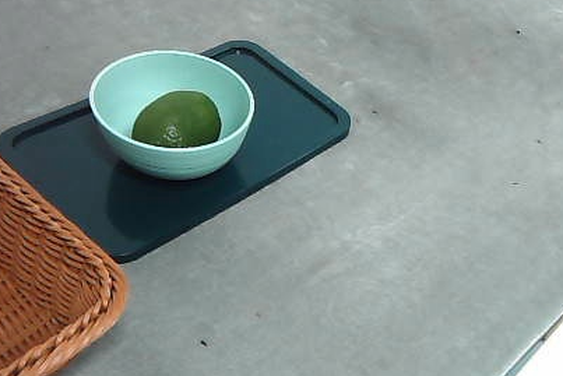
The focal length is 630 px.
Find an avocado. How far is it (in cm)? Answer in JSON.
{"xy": [176, 119], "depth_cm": 49.0}
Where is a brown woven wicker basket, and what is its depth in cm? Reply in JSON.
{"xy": [17, 301], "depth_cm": 40.9}
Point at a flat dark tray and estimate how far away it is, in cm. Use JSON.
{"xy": [267, 134], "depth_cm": 56.0}
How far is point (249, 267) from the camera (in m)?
0.468
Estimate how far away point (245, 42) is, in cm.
63.6
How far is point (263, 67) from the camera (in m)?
0.618
